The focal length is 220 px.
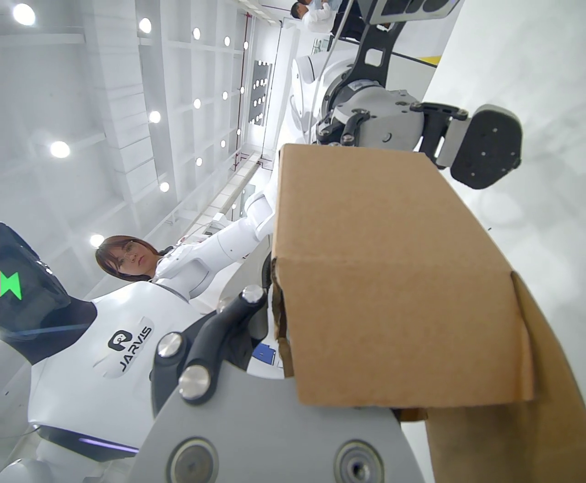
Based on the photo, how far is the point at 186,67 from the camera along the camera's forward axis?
14.181 feet

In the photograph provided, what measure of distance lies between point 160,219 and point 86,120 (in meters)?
2.33

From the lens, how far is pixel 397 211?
3.27 inches

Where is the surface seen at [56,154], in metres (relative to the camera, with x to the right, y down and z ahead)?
(-3.324, -1.030, 2.896)

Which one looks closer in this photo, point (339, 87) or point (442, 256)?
point (442, 256)

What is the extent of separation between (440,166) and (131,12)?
4.90 meters

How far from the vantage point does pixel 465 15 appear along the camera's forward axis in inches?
13.87

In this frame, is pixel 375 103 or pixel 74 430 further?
pixel 74 430

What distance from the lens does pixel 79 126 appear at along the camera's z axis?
3109mm

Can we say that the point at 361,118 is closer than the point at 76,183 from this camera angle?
Yes

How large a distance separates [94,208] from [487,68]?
503.3 cm

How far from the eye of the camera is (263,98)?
628.4 centimetres

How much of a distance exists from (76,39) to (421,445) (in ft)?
15.29

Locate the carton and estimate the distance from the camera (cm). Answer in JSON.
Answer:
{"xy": [380, 275], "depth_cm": 6.2}

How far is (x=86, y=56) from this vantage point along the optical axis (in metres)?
2.84

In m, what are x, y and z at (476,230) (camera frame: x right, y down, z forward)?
(0.068, 0.002, 0.074)

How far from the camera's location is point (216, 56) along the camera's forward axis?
5033 millimetres

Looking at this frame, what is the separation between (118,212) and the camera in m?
4.09
